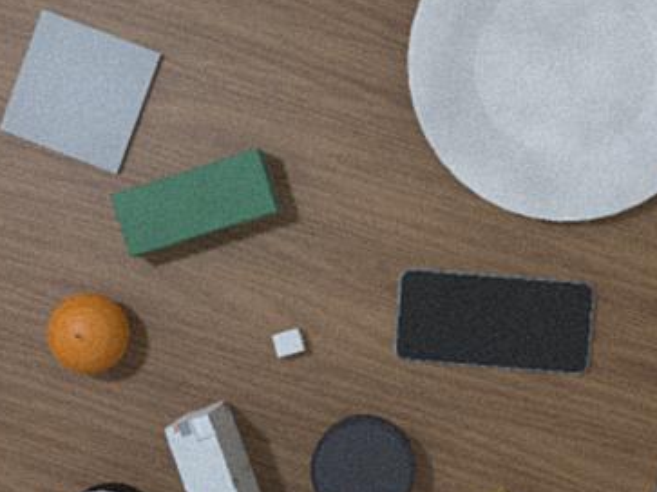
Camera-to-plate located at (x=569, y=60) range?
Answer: The plate located at (x=569, y=60) sits about 105.5 cm away.
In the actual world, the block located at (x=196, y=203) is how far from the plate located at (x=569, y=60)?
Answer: I get 32.5 cm.
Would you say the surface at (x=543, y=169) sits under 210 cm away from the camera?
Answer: Yep.
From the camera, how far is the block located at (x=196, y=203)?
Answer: About 104.4 cm.
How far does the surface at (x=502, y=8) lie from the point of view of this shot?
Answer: Around 105.9 cm.
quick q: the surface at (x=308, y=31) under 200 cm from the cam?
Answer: Yep.
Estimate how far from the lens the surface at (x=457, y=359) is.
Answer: It's roughly 105.9 cm from the lens.
